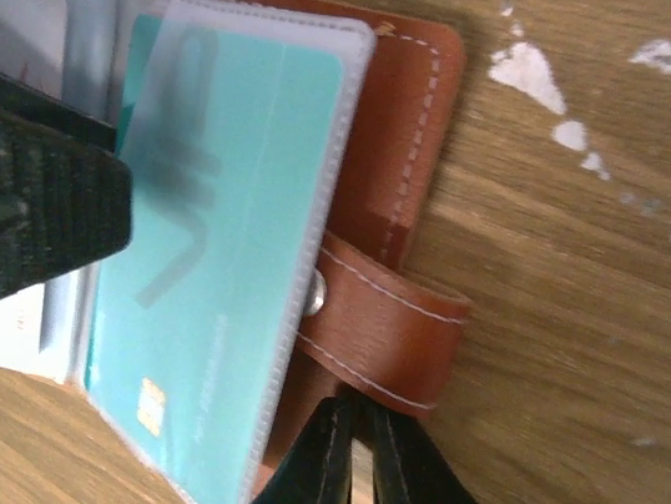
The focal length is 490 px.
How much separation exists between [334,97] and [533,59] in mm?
32

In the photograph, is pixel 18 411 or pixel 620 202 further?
pixel 18 411

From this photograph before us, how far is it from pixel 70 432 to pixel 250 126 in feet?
0.35

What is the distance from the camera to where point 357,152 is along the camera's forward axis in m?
0.08

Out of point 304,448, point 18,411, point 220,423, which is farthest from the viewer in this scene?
point 18,411

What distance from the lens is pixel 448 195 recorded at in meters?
0.08

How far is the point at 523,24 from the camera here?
7.5cm

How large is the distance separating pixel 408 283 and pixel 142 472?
9.5 centimetres

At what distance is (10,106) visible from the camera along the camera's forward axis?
0.10 metres

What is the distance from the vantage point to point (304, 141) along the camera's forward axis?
77 millimetres

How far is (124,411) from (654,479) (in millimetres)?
105

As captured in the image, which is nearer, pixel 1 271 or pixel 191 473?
pixel 1 271

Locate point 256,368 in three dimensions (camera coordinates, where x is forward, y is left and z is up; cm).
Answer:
(8.8, 1.4, -2.1)

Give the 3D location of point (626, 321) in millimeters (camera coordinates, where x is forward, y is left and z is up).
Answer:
(76, -47, -11)

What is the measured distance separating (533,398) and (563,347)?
1.1 cm

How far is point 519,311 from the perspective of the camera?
8.2 cm

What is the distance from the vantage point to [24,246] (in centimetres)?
7.2

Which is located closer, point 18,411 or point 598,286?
point 598,286

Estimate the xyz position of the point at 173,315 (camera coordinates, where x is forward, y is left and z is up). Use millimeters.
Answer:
(97, 32, -12)

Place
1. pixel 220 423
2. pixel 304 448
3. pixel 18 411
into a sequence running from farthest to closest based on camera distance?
pixel 18 411, pixel 220 423, pixel 304 448

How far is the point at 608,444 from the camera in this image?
80mm

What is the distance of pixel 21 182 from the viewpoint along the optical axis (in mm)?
69

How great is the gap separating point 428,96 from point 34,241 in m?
0.06
